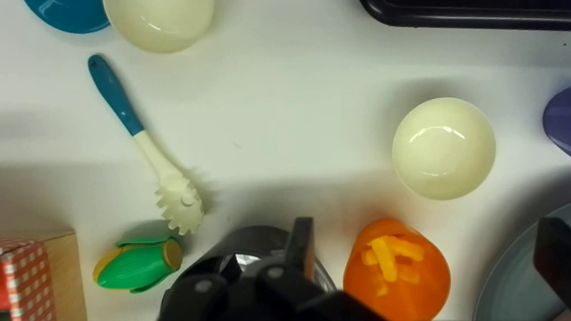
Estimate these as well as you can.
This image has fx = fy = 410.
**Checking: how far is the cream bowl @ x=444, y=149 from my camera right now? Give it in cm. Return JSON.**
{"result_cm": 34.2}

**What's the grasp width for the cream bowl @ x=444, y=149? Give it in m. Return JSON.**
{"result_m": 0.080}

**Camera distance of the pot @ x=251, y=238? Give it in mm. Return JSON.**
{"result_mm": 321}

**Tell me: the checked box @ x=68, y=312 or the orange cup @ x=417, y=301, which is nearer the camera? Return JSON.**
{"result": "orange cup"}

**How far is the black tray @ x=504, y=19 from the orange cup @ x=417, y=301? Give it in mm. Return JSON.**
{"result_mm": 217}

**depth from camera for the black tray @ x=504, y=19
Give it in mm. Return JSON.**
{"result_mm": 305}

